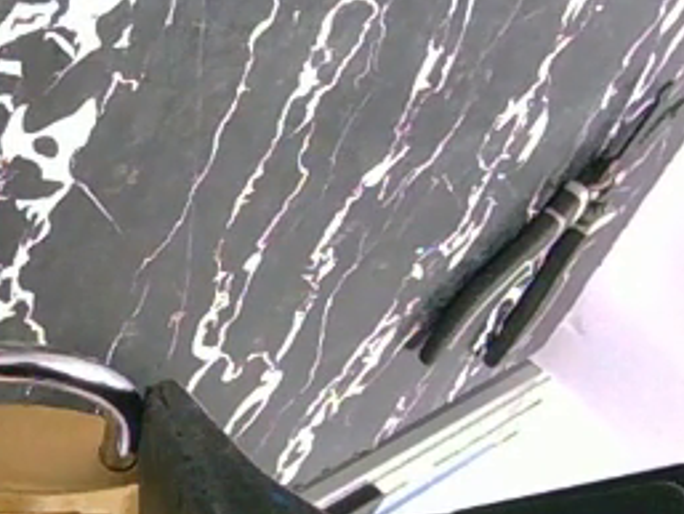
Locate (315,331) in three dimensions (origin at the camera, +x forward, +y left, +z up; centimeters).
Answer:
(44.7, 1.2, -2.8)

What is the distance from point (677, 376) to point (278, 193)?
0.470m

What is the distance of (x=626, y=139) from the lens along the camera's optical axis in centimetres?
58.6

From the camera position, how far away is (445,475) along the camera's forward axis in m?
0.776

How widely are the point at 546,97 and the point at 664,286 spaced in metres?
0.303

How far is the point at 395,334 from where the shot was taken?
520 millimetres

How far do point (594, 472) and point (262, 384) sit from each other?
42.5 centimetres

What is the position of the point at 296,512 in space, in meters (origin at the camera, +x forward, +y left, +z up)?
(0.099, 0.004, -0.021)

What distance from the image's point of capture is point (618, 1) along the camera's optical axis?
0.468 m

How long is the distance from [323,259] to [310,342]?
0.053 m

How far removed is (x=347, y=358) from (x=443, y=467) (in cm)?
28.3

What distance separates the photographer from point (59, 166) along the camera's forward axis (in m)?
0.254

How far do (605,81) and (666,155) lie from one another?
0.183m

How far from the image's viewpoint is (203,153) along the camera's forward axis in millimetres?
301

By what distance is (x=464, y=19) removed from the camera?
1.224 feet

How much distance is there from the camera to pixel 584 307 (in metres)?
0.779

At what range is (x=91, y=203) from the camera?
0.274 metres

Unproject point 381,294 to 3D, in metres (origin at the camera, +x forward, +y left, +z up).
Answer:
(0.476, -0.013, -0.015)
